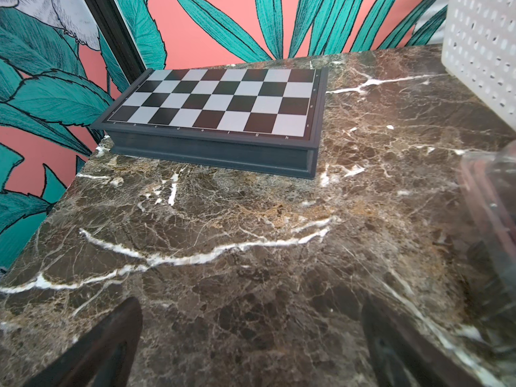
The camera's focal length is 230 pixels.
How long is a straight line from the fingertips to the white basket at column 510, row 34, in centimetres? Digits only.
Answer: 28.6
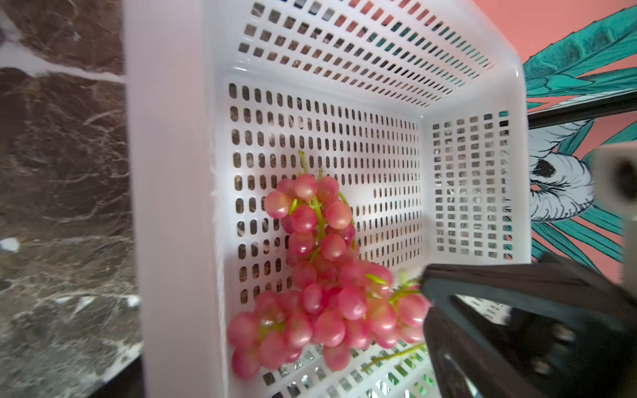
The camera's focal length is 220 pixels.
How long is a straight line from the fingertips to the white basket at column 388, row 86, in centimetres? Digits only.
Answer: 22.1
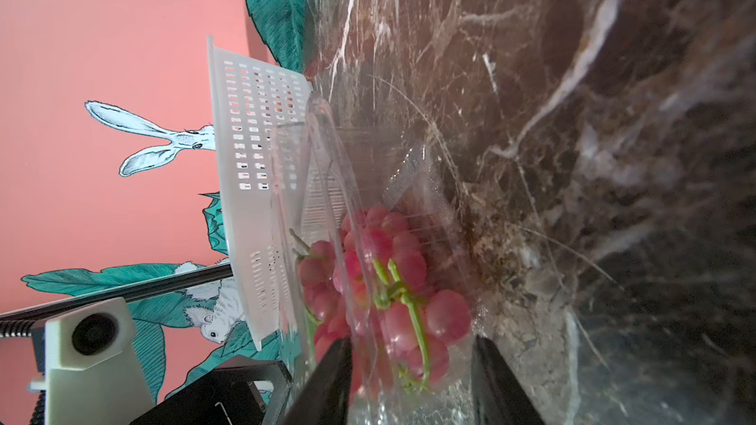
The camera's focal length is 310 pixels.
How long is a straight line from the fingertips to the white perforated basket at column 258, row 94, in centimetres? Digits only.
Answer: 31.2
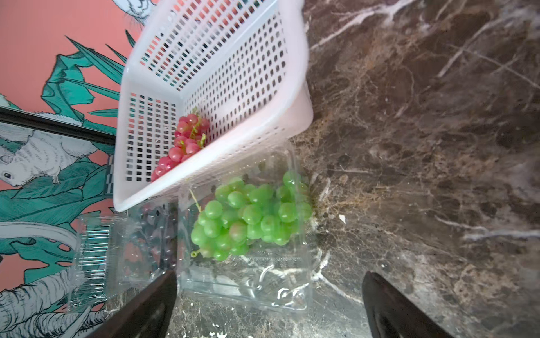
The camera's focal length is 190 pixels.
How long is a straight line from the fingertips to the white basket at column 214, row 53, in centimetres? Digits only.
Answer: 34.2
